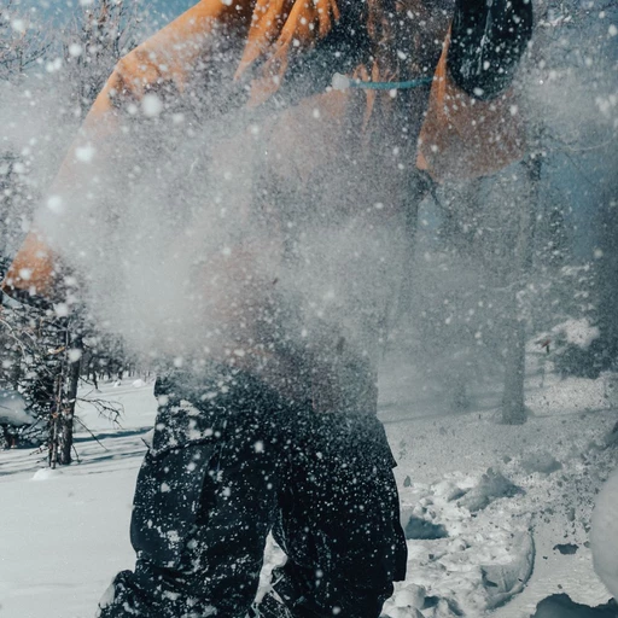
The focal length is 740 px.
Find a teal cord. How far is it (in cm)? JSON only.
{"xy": [389, 85], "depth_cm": 134.5}
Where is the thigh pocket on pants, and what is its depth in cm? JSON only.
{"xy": [169, 502], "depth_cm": 122.4}
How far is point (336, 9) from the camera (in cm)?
128.7
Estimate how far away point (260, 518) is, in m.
1.27
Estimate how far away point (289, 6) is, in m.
1.28
